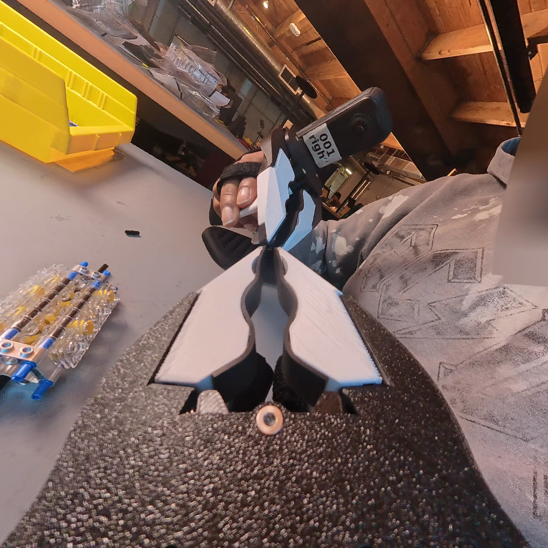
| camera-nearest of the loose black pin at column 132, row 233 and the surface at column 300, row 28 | The loose black pin at column 132, row 233. |
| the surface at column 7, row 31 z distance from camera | 34.1 cm. |
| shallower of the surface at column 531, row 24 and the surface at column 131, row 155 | The surface at column 131, row 155. |
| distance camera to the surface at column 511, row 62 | 244.2 cm. |
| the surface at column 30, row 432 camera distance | 11.6 cm. |
